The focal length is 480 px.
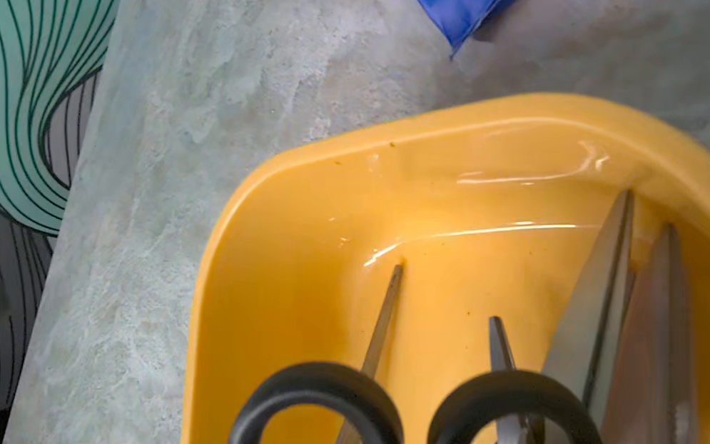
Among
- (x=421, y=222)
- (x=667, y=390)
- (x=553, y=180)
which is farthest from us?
(x=421, y=222)

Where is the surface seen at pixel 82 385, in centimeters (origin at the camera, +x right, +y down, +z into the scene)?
(-20.4, 11.6, 38.9)

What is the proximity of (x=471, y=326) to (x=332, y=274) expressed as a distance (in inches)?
2.41

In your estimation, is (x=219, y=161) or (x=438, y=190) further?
(x=219, y=161)

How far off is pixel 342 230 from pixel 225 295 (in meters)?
0.048

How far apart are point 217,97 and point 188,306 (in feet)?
0.374

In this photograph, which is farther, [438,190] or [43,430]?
[43,430]

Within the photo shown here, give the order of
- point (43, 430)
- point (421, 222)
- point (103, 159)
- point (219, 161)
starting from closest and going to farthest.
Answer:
point (421, 222), point (219, 161), point (103, 159), point (43, 430)

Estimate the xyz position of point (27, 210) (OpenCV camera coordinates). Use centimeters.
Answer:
(-31.6, -1.0, 50.8)

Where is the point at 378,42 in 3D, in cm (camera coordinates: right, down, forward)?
(1.2, -7.2, 20.7)

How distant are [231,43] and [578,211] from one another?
217 millimetres

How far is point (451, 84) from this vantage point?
0.174 m

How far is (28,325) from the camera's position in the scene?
1.736ft

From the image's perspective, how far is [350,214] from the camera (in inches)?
7.03

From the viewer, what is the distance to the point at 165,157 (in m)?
0.324

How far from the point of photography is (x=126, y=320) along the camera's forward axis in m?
0.345

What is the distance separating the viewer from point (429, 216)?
17.6cm

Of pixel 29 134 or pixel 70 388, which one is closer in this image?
pixel 70 388

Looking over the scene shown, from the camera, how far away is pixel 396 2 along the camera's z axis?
20.4 cm

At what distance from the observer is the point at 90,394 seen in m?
0.377

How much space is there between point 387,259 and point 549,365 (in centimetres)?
8.1

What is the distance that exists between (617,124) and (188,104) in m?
0.272

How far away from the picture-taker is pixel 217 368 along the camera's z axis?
6.79 inches
